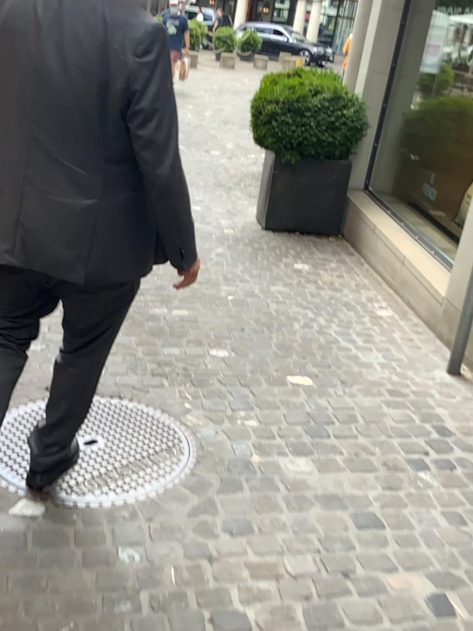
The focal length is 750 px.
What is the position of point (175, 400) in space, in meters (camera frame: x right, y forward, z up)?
(-0.24, 2.92, -0.33)

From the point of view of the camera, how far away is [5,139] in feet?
5.54

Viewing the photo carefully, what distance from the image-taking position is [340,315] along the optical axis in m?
4.07

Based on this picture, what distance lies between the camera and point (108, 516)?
2148 millimetres

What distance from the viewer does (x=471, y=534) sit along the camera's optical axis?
7.41 ft

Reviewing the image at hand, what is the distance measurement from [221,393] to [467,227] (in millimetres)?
1383

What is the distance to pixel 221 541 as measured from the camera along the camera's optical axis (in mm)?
2102

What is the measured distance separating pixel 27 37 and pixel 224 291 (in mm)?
2622

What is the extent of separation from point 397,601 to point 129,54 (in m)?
1.49

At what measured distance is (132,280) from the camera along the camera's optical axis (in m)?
1.94

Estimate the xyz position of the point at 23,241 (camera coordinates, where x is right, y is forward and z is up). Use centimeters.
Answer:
(-51, 177, 18)

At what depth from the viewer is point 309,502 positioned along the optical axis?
2.33 m

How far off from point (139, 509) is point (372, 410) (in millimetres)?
1174

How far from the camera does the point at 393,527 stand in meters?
2.25

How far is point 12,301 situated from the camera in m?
1.99

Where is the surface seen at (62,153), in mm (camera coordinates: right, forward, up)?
(-399, 1694, 371)

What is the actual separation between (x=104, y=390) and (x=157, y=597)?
1.21 meters

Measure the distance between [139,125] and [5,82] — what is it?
0.32 metres
